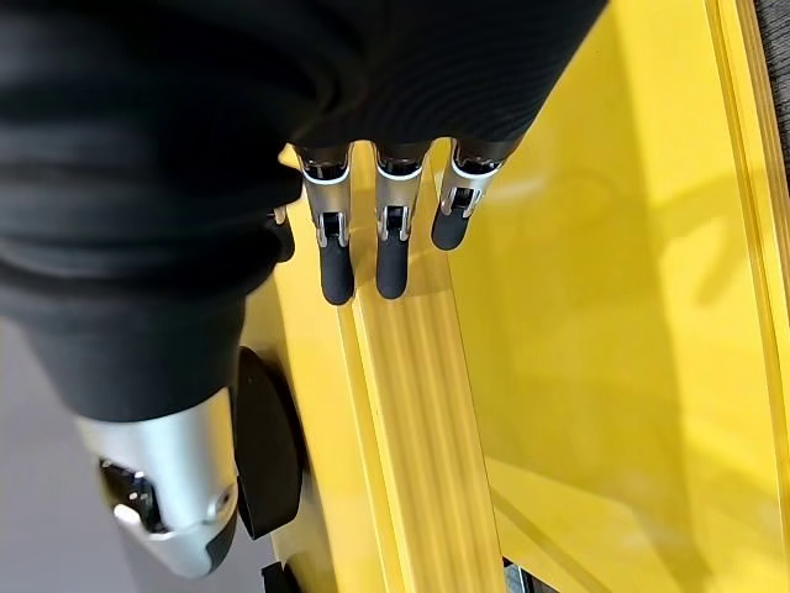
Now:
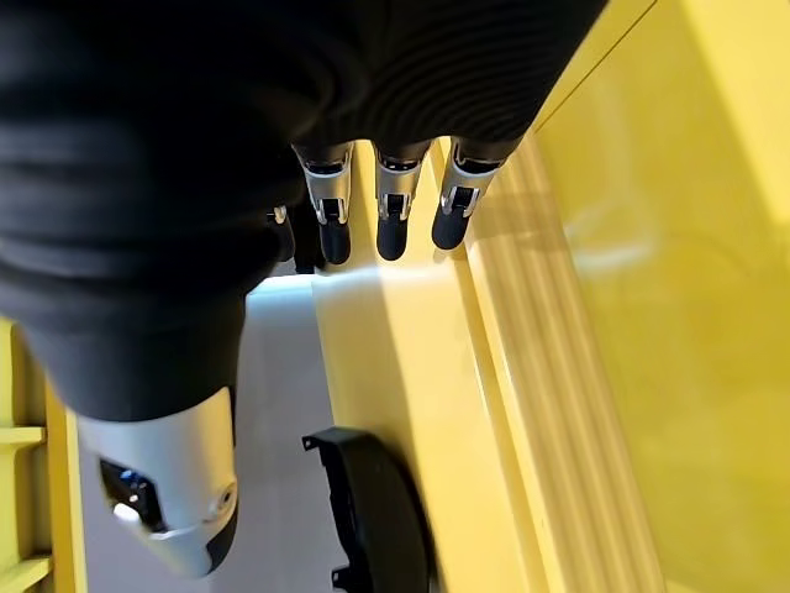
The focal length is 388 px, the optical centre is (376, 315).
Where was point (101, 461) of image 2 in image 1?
on the gripper
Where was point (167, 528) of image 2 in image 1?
on the gripper
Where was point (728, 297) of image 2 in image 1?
[598, 225]
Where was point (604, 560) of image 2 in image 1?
[446, 462]
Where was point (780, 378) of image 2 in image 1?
[631, 300]
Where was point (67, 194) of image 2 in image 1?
on the gripper
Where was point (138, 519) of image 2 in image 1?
on the gripper
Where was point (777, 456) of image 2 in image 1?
[621, 368]
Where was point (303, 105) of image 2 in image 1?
on the gripper
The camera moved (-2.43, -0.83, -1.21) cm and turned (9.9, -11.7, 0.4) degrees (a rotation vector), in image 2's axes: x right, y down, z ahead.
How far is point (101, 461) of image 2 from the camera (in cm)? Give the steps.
Same point in image 1: it moves with the camera, so can't triangulate
Depth by eye ≈ 6.7 cm
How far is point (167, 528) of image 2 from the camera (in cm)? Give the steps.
Same point in image 1: it moves with the camera, so can't triangulate
Depth by eye ≈ 7.6 cm
